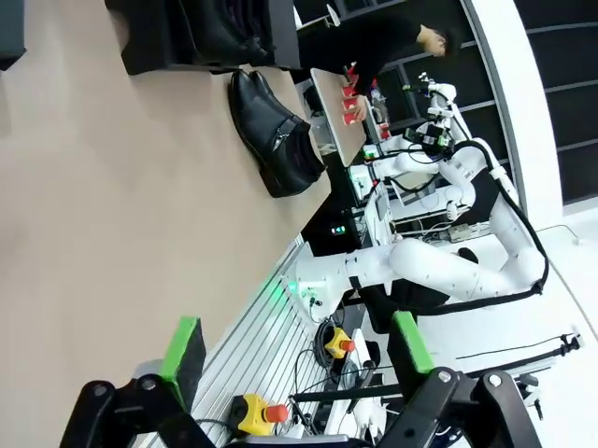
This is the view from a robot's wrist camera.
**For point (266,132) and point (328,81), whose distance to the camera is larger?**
Point (328,81).

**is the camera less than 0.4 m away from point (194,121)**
No.

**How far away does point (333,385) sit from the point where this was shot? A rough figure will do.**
1.0 m.

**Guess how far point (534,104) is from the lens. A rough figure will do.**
3.4 m.

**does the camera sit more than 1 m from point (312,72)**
Yes.

